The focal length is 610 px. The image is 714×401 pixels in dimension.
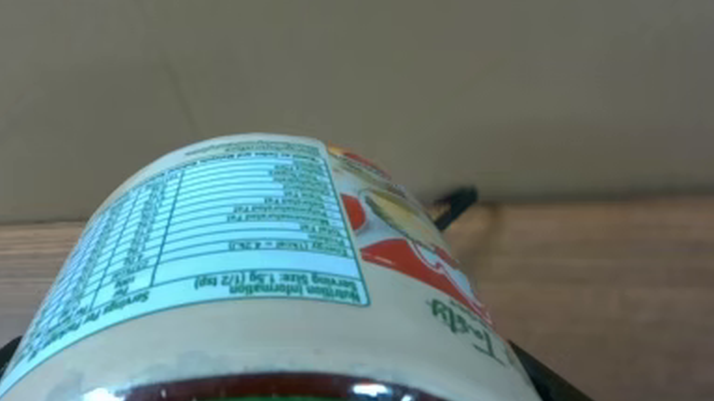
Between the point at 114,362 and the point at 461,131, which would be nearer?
the point at 114,362

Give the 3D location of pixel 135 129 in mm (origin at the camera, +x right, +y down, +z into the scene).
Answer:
(-93, -29, 241)

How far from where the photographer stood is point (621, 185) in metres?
0.27

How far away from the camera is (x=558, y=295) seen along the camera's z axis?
0.811 feet

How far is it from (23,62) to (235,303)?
0.644 feet

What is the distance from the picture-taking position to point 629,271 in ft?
0.82

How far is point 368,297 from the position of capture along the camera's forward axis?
0.07 metres

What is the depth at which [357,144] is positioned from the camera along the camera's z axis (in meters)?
0.25

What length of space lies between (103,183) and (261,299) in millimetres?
236

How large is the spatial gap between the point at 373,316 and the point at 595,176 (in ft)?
0.71

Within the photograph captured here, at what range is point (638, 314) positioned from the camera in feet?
0.79

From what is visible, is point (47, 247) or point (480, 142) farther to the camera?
point (47, 247)

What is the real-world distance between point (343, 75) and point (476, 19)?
0.05m

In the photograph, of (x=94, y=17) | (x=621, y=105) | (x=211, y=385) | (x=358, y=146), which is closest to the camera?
(x=211, y=385)

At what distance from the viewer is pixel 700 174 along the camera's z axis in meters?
0.26

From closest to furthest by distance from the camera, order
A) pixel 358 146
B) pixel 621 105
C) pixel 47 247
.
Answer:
pixel 621 105 < pixel 358 146 < pixel 47 247

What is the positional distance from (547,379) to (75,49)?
0.19 meters

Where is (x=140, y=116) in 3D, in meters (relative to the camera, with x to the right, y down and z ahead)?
(-0.088, -0.034, 0.234)

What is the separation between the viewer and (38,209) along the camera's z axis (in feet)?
0.95

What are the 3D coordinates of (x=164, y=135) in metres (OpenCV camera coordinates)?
(-0.080, -0.027, 0.243)

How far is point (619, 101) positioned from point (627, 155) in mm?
32

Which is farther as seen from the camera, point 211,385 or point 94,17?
point 94,17

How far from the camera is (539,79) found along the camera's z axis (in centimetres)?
21.6
